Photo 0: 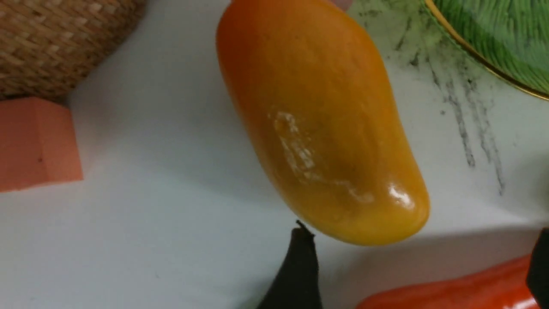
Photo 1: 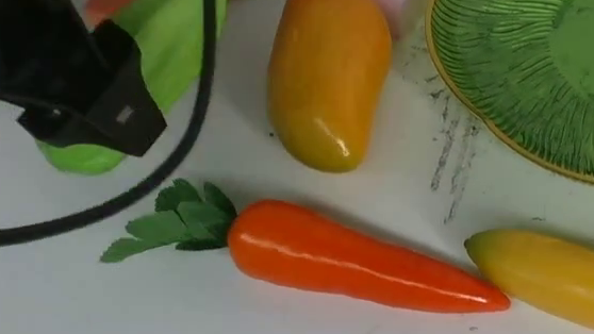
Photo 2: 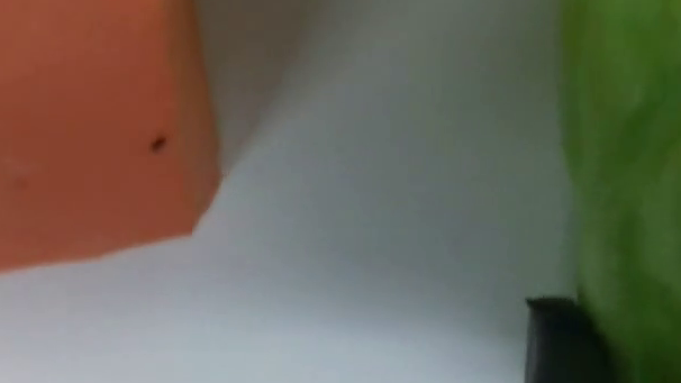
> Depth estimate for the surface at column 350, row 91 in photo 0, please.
14.1cm
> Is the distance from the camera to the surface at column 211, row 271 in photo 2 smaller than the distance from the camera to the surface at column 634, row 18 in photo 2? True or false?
False
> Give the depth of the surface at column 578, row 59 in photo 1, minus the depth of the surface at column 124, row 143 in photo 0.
36.1cm
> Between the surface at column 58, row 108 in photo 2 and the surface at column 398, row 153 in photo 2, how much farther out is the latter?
4.0cm
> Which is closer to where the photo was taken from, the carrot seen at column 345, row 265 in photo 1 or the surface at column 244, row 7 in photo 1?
The carrot seen at column 345, row 265 in photo 1
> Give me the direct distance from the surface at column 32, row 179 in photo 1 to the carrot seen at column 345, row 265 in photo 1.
20.8cm
